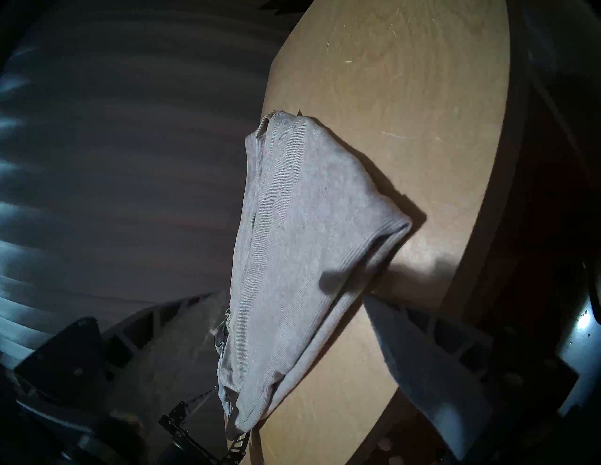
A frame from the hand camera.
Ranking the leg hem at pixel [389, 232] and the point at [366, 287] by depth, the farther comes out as the point at [366, 287].
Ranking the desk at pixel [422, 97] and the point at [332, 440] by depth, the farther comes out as the point at [332, 440].
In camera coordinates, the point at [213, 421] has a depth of 1617 mm.
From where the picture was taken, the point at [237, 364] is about 371 mm away.
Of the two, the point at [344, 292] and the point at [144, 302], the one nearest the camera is the point at [344, 292].
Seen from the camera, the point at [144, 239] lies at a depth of 1060 mm.
